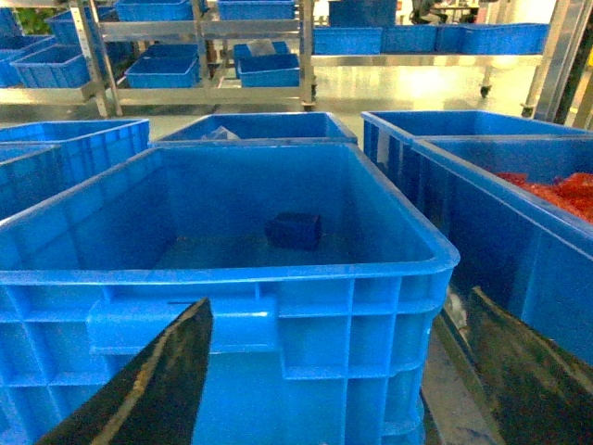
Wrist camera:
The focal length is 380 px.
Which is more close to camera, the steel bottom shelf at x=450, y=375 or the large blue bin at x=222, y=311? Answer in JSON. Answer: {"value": "large blue bin"}
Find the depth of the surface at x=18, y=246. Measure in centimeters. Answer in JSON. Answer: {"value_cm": 28.5}
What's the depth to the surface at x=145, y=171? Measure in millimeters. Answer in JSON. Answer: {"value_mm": 533}
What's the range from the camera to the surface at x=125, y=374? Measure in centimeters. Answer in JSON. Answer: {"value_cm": 7.3}
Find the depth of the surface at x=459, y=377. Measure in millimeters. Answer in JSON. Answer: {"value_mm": 329}
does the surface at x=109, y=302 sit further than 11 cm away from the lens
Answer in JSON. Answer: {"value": true}
